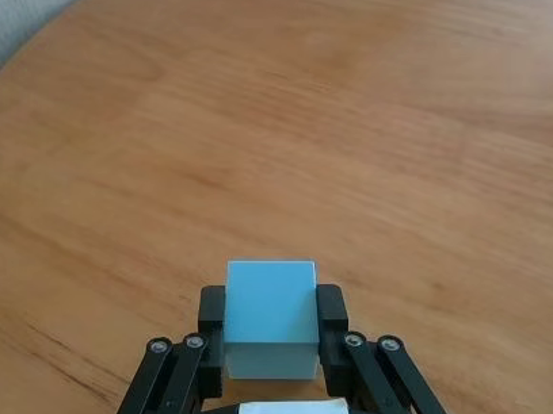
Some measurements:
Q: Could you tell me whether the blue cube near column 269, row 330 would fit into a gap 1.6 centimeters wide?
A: nope
